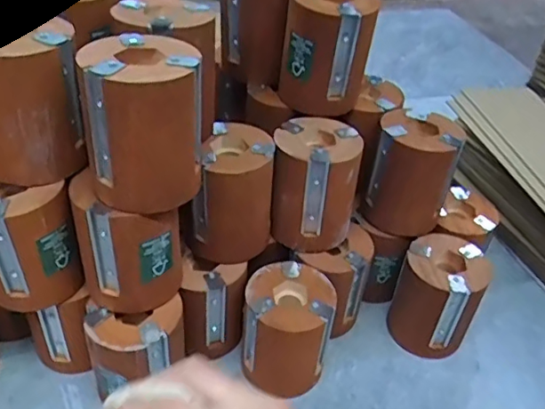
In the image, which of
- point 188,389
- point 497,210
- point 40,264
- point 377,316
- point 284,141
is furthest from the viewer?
point 497,210

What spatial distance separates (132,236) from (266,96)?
0.680 feet

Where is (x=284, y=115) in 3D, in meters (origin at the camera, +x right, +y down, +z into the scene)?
(0.011, -0.084, 0.508)

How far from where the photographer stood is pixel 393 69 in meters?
0.977

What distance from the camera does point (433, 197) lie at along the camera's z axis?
50.0cm

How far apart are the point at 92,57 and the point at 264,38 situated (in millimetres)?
203

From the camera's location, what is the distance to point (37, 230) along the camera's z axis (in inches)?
15.17

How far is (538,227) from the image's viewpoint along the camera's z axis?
2.011ft

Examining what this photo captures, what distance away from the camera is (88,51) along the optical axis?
0.346 metres

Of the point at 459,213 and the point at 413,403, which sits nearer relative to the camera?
the point at 413,403

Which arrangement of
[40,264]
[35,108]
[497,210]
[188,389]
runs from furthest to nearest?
1. [497,210]
2. [40,264]
3. [35,108]
4. [188,389]

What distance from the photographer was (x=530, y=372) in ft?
1.772

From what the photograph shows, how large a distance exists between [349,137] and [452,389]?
26.0 cm

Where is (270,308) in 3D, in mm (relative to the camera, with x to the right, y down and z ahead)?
(-1, 87, 455)

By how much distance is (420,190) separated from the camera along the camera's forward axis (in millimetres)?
498

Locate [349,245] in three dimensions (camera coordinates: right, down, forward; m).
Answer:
(0.075, 0.040, 0.524)

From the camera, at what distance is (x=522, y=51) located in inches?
43.05

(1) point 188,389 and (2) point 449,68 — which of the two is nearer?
(1) point 188,389

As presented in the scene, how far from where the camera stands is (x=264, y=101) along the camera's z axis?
0.515 m

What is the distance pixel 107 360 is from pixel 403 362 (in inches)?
11.30

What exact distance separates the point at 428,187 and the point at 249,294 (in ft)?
0.620

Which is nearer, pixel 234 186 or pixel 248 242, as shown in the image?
pixel 234 186

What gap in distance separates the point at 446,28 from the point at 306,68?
2.467 ft
